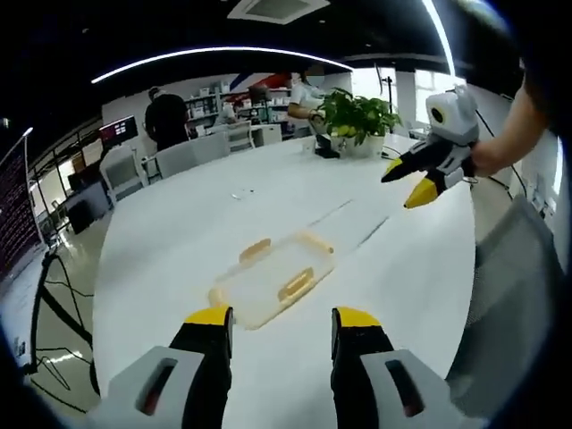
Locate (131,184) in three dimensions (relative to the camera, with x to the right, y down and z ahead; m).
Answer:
(-1.762, -0.427, 1.641)

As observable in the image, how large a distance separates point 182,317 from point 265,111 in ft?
15.118

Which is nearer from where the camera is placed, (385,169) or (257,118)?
(385,169)

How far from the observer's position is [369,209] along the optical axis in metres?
0.412

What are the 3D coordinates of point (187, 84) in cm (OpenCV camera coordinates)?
(-290.5, -412.4, 402.1)

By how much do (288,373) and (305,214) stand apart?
0.321m

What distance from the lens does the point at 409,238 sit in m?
0.312

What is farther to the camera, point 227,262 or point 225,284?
point 227,262

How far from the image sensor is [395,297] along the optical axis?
0.709 feet

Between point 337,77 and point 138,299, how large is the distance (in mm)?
7620

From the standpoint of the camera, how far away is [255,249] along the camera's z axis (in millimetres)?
299

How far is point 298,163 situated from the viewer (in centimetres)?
76.0

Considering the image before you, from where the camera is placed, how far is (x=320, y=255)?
0.308 meters

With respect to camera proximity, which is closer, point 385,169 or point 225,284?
point 225,284

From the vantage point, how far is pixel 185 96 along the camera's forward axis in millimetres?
4152

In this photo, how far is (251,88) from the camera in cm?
369.0

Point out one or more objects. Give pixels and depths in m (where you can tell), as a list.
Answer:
- potted plant [357,121]: 0.683 m
- yellow latch [296,282]: 0.231 m
- person [165,115]: 1.713 m
- clear container [273,279]
- table [179,232]: 0.406 m

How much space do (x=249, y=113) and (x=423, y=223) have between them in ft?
16.887
